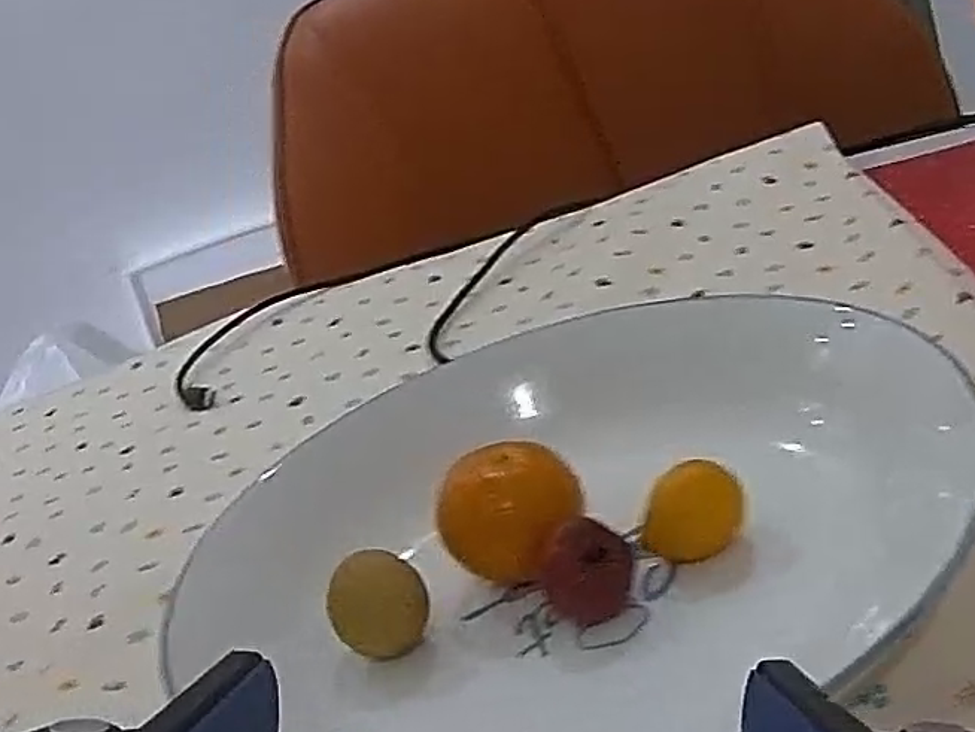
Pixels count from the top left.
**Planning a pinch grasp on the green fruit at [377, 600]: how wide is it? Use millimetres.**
Approximately 26 millimetres

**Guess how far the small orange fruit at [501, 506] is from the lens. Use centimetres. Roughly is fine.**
Approximately 28 centimetres

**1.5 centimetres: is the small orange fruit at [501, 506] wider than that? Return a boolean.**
True

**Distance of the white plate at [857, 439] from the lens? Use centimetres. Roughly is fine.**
Approximately 28 centimetres

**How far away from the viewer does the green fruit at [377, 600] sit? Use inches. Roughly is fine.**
Approximately 11 inches

